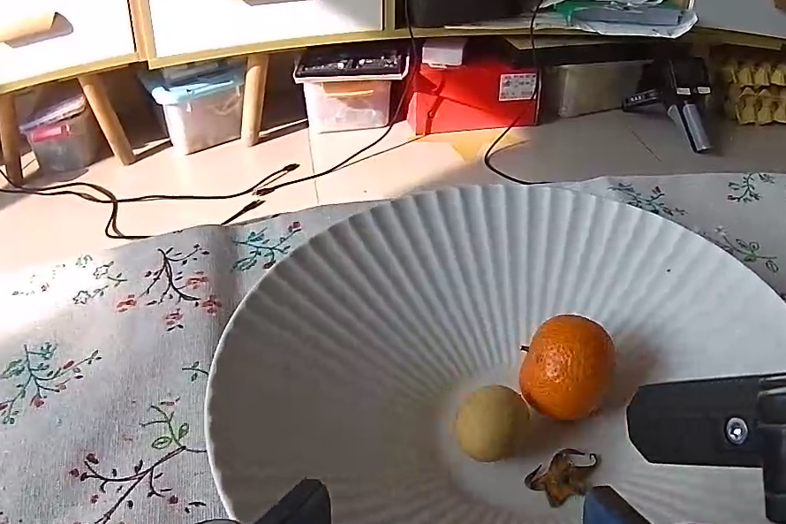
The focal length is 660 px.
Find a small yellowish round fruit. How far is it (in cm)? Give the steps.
Pixel: (492, 422)
Edge pixels: (491, 384), (491, 461)
Span in the image = 461 - 384 = 77 px
Actual span: about 2.6 cm
Distance from the camera = focal length * actual span / span in the image = 660 * 2.6 / 77 = 22.3 cm
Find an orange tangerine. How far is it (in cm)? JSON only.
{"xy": [567, 367], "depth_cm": 22.0}
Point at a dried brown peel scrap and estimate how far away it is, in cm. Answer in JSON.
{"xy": [563, 473], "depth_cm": 21.9}
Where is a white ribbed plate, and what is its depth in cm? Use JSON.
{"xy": [389, 290], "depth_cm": 25.4}
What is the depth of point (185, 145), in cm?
102.8
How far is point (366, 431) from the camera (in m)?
0.217
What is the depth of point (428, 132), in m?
1.096
